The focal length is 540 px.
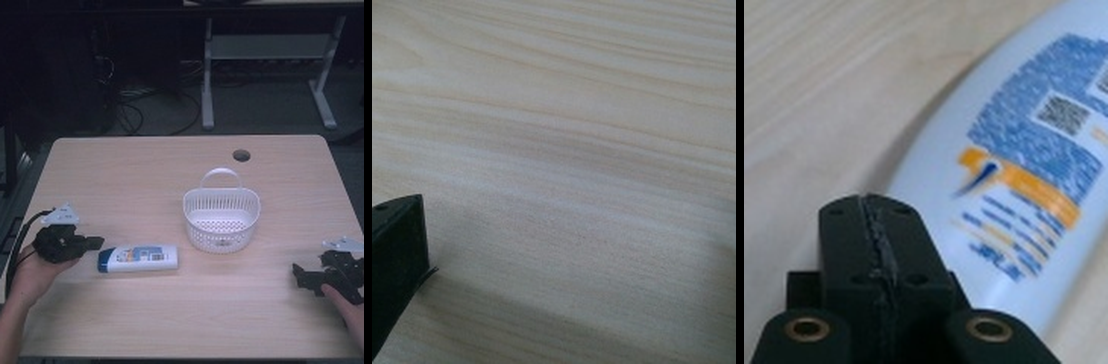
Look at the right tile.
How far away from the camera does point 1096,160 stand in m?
0.168

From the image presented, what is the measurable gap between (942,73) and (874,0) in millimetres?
44

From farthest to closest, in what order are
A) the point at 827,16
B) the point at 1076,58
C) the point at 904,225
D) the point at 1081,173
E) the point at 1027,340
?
the point at 827,16 > the point at 1076,58 > the point at 1081,173 > the point at 904,225 > the point at 1027,340

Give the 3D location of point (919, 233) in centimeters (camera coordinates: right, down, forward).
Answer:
(-0.1, 0.9, 9.5)

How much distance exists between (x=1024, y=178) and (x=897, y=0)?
0.374 ft

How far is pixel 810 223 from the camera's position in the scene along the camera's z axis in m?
0.171

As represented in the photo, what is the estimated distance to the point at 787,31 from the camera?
20.9 centimetres

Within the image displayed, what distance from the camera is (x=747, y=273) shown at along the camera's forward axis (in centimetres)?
15.7

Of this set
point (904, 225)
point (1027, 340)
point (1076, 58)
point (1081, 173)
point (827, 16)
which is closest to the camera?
point (1027, 340)

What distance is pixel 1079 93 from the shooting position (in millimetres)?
178

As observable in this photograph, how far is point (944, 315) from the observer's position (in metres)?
0.079

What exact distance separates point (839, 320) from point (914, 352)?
1.4 cm

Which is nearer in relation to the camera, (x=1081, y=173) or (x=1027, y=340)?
(x=1027, y=340)

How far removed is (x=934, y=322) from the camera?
7.9 cm

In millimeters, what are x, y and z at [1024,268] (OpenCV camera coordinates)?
(24, 22, 144)

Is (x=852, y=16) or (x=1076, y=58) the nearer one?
(x=1076, y=58)

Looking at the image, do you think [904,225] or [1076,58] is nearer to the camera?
[904,225]

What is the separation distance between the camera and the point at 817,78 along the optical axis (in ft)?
0.659

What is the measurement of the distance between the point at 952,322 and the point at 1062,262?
84mm

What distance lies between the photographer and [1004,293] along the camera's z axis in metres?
0.139

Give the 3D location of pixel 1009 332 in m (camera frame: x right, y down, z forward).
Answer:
(0.011, 0.020, 0.074)

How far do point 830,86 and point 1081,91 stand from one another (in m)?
0.085

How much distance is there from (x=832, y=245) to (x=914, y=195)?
0.065m
